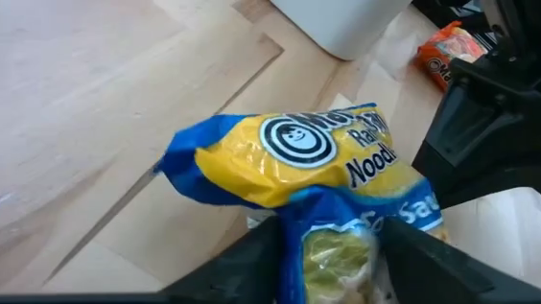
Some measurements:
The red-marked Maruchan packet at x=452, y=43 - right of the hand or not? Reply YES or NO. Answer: YES
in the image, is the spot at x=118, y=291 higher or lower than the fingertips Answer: The spot at x=118, y=291 is lower in the image.
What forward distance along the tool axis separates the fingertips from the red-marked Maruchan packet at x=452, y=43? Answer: Roughly 0.227m ahead of the tips.
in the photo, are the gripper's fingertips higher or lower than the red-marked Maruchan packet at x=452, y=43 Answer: The gripper's fingertips are lower in the photo.
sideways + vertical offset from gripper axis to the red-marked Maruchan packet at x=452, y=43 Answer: Go 0.131m to the right and 0.074m up.
